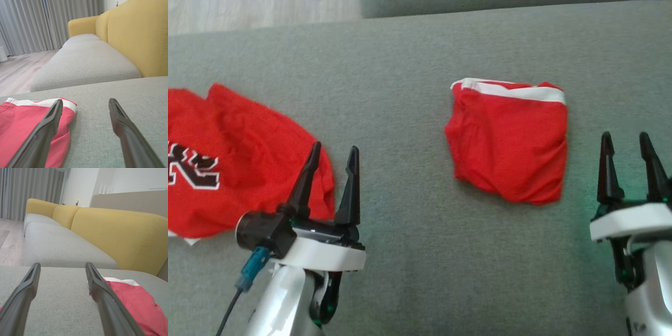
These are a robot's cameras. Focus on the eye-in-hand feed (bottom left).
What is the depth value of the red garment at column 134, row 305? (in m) Maybe 0.25 m.
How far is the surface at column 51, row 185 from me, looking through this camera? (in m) The depth is 3.11 m.
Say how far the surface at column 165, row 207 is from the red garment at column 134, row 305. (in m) Roughly 0.97 m in a straight line.
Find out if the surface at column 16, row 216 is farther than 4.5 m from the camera no
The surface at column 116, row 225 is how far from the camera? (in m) Roughly 0.92 m.
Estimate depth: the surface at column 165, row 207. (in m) 0.96 m.
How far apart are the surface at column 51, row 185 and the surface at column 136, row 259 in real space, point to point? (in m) Approximately 3.25 m.
